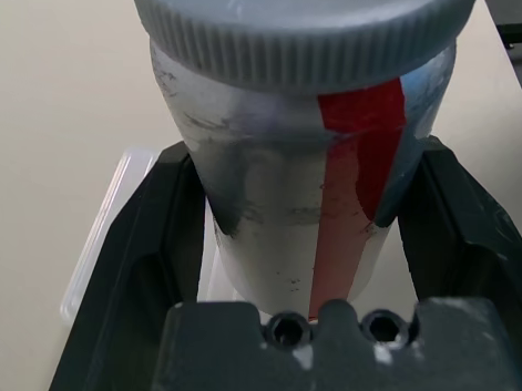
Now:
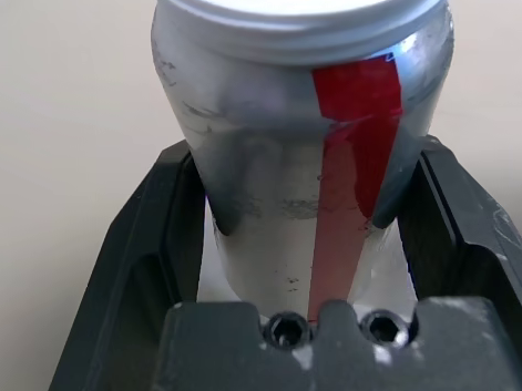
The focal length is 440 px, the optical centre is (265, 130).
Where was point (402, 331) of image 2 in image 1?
on the gripper
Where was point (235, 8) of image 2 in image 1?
moved
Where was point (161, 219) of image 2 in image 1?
on the gripper
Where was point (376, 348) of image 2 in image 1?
on the gripper
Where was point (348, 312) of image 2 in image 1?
on the gripper
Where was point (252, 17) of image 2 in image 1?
moved
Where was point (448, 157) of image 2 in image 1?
on the gripper
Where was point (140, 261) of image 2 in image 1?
on the gripper
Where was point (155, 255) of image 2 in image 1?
on the gripper
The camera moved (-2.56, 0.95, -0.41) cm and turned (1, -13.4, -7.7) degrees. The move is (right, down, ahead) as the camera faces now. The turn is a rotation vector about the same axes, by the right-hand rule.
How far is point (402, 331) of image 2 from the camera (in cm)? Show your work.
Same point in image 1: it moves with the camera, so can't triangulate
Depth ≈ 6.8 cm
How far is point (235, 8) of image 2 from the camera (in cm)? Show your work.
Same point in image 1: it moved, so can't triangulate
Depth ≈ 6.1 cm
